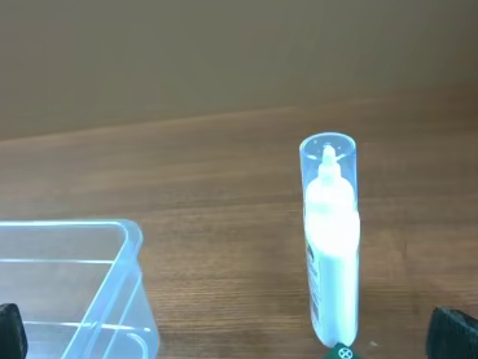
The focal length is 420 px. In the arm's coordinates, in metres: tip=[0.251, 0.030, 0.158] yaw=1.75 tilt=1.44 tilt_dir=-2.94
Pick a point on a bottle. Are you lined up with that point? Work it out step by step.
Bottle: at (328, 148)
Spot straight below the gripper: below the image
Gap right in the image ≈ 0.041 m
Gap up in the image ≈ 0.127 m
Image right, in the arm's axes = (cos(yaw), sin(yaw)) = (cos(1.75), sin(1.75)) = (-0.178, 0.984)
Image up, in the arm's axes = (-sin(yaw), cos(yaw)) = (-0.984, -0.178)
Move = gap right × image right + gap up × image up = 0.041 × (-0.178, 0.984) + 0.127 × (-0.984, -0.178) = (-0.132, 0.018) m
Goal = tip + move = (0.251, 0.030) + (-0.132, 0.018) = (0.119, 0.048) m
Distance to move = √((-0.132)² + 0.018²) = 0.133 m
Lined up (within 0.02 m)? 0.133 ≥ 0.02, so no
